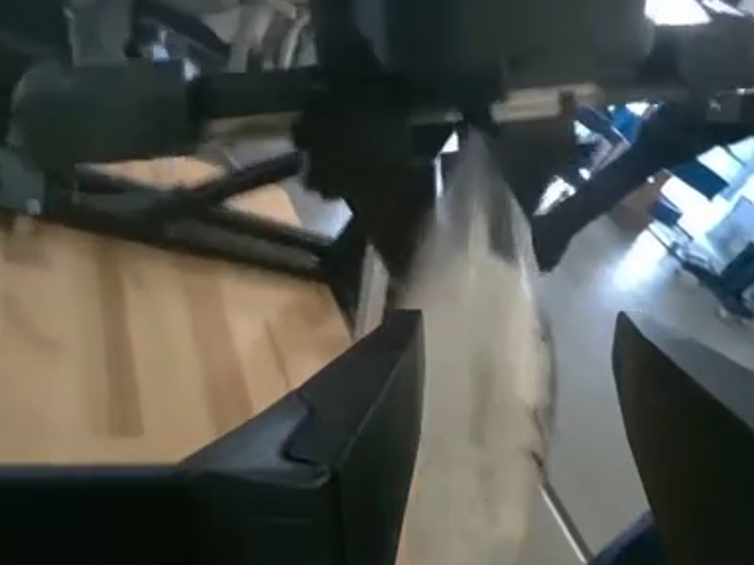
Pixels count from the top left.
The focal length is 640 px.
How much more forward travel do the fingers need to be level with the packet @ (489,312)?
3.5cm

